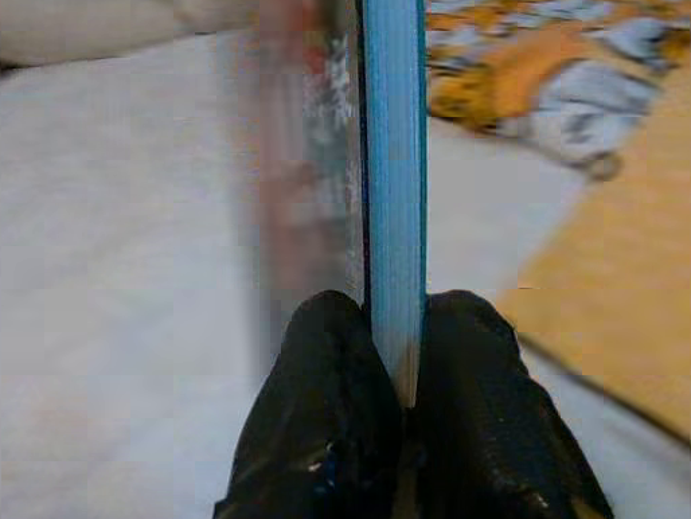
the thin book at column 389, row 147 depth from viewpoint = 7.5 centimetres
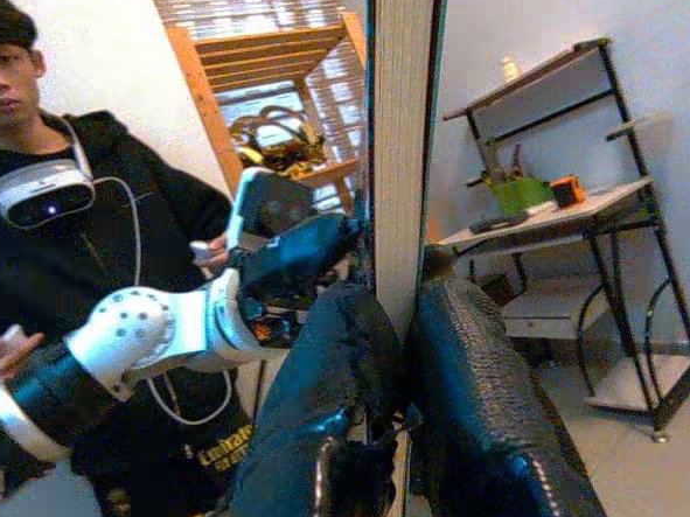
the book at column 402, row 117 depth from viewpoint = 6.9 centimetres
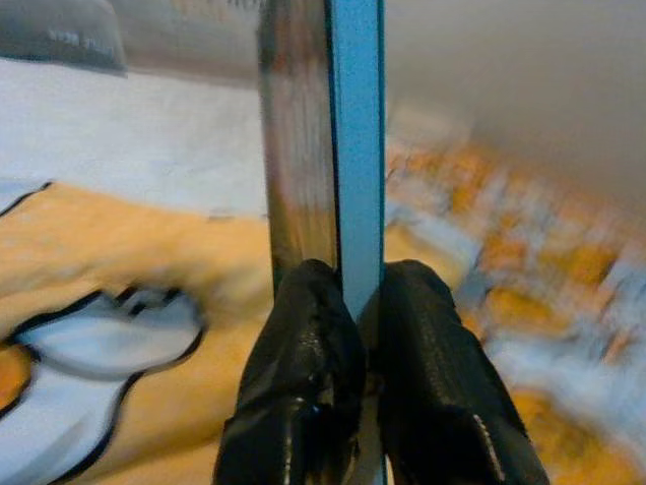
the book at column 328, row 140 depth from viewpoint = 7.7 centimetres
